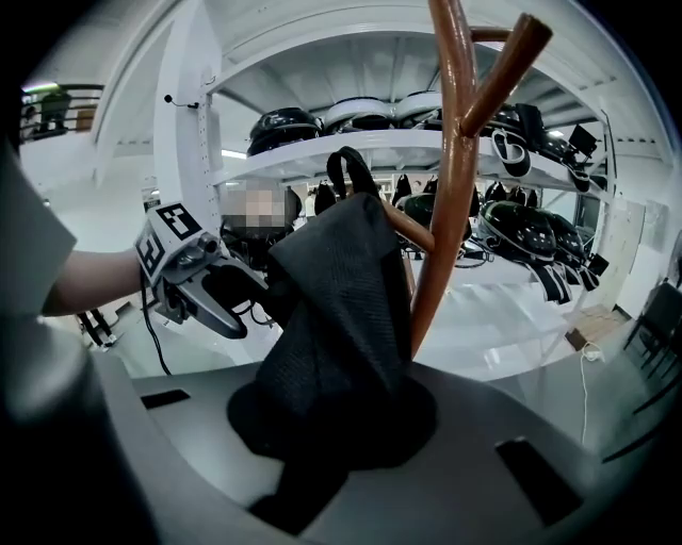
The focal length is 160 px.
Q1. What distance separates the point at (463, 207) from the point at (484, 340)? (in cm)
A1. Approximately 90.8 cm.

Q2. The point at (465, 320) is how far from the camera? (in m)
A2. Approximately 0.757 m.

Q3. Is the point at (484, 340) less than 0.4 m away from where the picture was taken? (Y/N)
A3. N.

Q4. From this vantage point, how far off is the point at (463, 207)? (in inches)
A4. Approximately 4.5 in.

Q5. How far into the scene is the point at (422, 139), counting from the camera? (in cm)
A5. Approximately 33.8 cm.

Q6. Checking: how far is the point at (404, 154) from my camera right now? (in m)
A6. Approximately 0.558 m.

